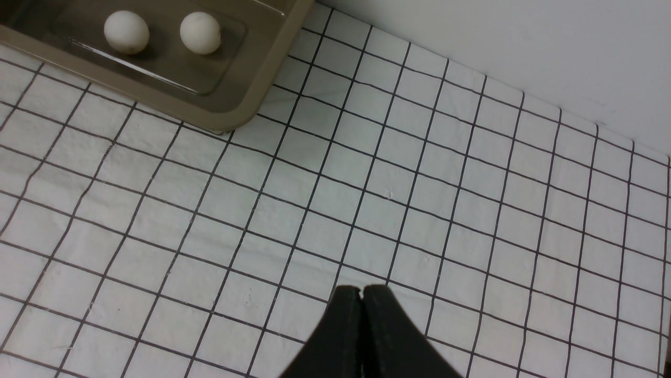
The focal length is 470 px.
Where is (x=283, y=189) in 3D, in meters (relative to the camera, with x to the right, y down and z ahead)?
(-0.061, -0.008, 0.472)

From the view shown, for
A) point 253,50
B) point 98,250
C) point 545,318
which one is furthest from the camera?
point 253,50

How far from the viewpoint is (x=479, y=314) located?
467mm

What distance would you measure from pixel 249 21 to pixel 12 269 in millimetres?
335

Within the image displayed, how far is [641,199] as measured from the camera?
0.546m

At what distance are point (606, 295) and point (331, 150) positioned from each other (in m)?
0.324

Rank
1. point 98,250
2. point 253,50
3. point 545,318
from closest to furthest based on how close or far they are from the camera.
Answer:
point 98,250, point 545,318, point 253,50

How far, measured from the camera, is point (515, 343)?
46.4cm

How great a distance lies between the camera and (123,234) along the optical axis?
43.1 centimetres

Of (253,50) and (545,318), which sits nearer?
(545,318)

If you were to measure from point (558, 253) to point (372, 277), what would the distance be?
20.5 centimetres

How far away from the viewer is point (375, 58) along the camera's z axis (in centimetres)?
54.3

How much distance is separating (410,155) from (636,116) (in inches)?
10.23

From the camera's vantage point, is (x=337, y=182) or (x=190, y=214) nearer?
(x=190, y=214)

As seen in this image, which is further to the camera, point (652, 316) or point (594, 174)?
point (594, 174)

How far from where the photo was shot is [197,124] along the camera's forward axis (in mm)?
384

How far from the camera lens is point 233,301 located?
43.0 centimetres

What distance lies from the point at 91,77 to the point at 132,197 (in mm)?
114

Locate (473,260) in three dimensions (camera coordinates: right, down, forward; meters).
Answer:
(0.130, 0.064, 0.484)

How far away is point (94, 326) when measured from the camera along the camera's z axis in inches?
15.86

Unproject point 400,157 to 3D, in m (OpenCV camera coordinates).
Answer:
(0.059, -0.043, 0.508)

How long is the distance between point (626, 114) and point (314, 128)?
35.0 cm

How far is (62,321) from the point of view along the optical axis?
40.0 cm
